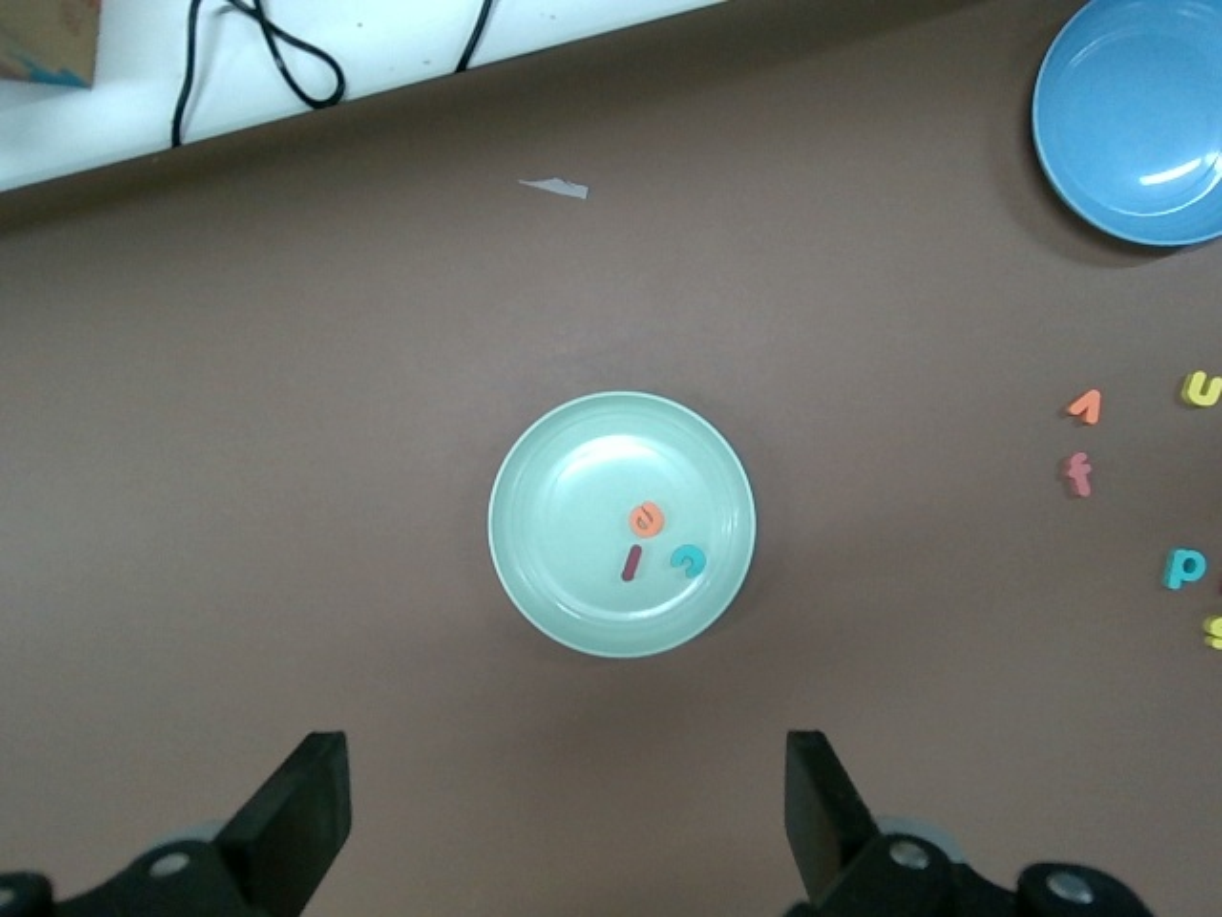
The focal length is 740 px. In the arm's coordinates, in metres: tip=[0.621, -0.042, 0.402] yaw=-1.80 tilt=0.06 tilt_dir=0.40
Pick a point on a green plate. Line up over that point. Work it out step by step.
Green plate: pixel (621, 507)
Going straight down, the gripper lands at: (622, 526)
Offset right in the picture ≈ 0.000 m
Offset up in the picture ≈ 0.014 m
Picture right, in the arm's axes = (cos(yaw), sin(yaw)) = (cos(-1.80), sin(-1.80)) = (-0.227, -0.974)
Picture up, in the arm's axes = (-sin(yaw), cos(yaw)) = (0.974, -0.227)
Move = offset right × picture right + offset up × picture up = 0.000 × (-0.227, -0.974) + 0.014 × (0.974, -0.227) = (0.014, -0.003) m
New position = tip + move = (0.621, -0.042) + (0.014, -0.003) = (0.635, -0.045) m
Distance to move = √(0.014² + (-0.003)²) = 0.014 m
Lined up before the move (within 0.02 m)? 0.014 < 0.02, so yes
